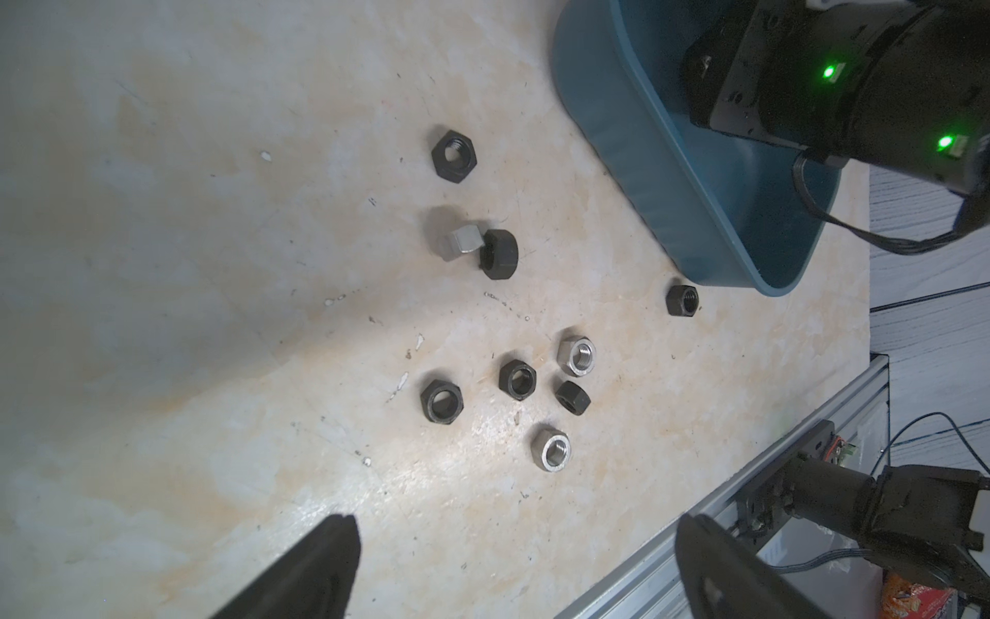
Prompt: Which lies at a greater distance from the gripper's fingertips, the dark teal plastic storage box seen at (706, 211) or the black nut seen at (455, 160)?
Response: The dark teal plastic storage box

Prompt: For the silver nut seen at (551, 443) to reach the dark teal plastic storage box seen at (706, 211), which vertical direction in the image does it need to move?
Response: Up

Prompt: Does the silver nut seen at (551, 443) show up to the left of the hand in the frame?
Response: No

